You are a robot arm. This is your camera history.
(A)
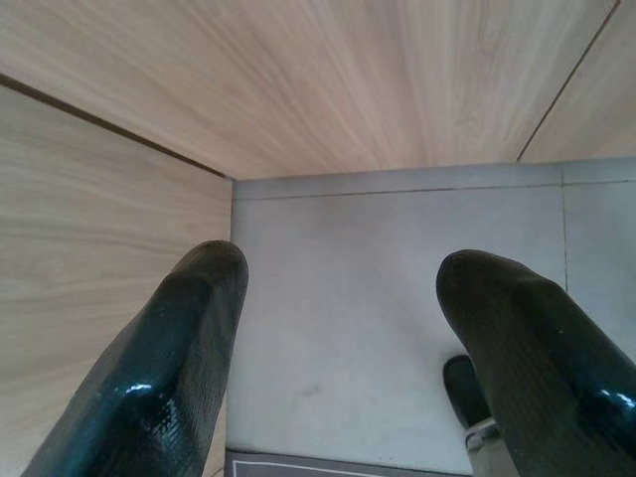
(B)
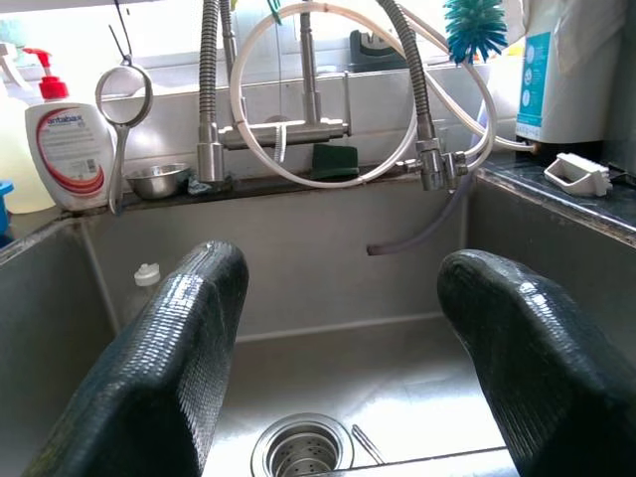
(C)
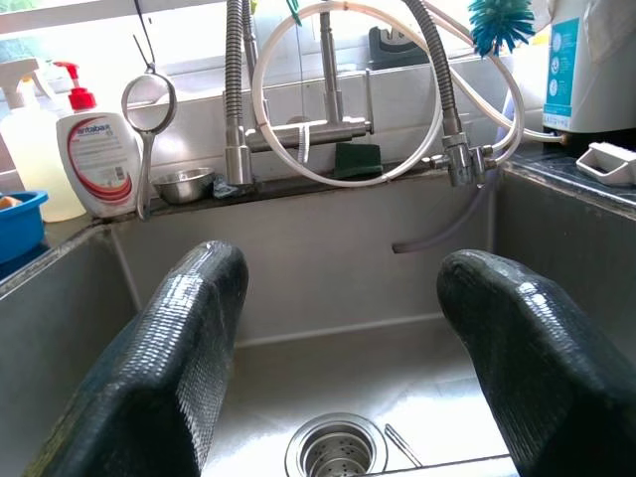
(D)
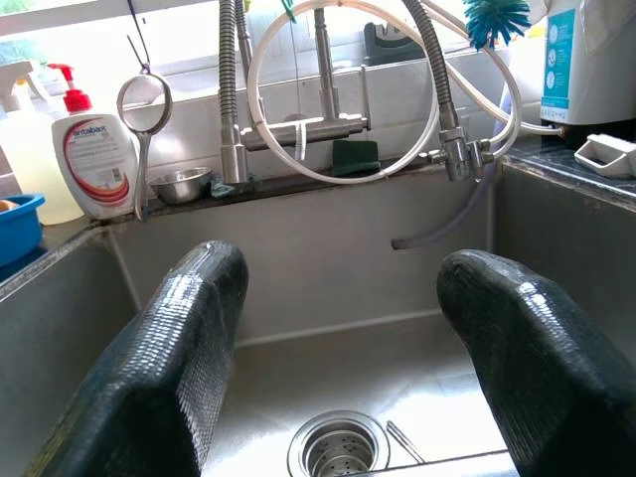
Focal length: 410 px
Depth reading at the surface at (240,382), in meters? 0.535
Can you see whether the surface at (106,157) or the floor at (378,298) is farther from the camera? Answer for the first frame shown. floor at (378,298)
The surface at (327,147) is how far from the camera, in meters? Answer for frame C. 0.540
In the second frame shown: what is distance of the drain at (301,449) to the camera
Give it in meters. 0.428
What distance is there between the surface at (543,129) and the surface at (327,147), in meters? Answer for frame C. 0.283
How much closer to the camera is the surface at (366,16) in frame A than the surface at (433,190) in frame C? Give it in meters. 0.274
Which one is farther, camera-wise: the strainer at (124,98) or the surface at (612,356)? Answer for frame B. strainer at (124,98)
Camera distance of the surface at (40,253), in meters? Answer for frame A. 0.398
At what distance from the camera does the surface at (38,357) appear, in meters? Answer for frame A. 0.390
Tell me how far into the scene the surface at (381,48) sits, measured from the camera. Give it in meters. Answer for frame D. 0.562
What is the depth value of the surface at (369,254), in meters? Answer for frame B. 0.562
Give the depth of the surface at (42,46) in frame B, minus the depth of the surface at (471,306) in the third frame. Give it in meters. 0.425
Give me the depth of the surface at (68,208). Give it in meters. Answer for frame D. 0.528
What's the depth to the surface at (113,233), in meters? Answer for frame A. 0.484
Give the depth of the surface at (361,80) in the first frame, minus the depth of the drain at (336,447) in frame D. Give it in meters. -0.078
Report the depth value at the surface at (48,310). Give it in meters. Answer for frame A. 0.403
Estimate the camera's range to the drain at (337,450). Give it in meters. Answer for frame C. 0.426
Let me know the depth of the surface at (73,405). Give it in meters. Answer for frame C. 0.055
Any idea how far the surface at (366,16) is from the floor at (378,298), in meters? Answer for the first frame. 0.496
